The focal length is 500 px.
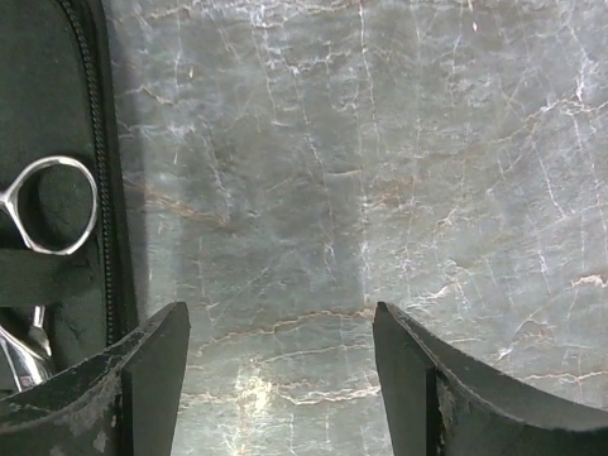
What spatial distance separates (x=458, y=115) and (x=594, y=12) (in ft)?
0.19

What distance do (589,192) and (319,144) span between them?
102 mm

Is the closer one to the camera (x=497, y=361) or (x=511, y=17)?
(x=511, y=17)

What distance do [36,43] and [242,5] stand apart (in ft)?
0.19

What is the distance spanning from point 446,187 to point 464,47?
1.78 inches

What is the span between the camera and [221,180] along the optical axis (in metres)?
0.15

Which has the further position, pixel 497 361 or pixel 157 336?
pixel 497 361

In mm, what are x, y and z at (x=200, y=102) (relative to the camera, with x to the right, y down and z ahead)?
(-31, -38, 149)

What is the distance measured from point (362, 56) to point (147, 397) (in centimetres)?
11.6

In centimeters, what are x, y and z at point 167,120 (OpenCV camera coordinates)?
(-4.1, -3.2, 14.9)

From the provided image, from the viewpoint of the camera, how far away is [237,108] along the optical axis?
5.97 inches

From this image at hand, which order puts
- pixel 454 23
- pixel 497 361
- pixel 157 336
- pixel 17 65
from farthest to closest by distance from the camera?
1. pixel 497 361
2. pixel 454 23
3. pixel 17 65
4. pixel 157 336

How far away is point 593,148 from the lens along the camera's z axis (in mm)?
178

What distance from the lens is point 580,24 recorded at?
168mm

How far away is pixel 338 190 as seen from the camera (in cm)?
16.3

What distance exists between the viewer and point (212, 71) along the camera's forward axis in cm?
14.8

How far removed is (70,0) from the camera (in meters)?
0.13

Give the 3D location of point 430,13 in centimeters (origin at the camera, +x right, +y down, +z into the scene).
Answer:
(3.9, -6.7, 15.7)

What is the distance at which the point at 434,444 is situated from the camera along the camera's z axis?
0.09m

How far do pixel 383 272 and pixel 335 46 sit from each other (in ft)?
0.25

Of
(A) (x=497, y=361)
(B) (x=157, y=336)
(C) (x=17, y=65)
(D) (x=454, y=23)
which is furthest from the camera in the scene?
(A) (x=497, y=361)

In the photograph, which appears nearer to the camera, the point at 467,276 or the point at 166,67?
the point at 166,67

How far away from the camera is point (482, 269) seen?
180 millimetres
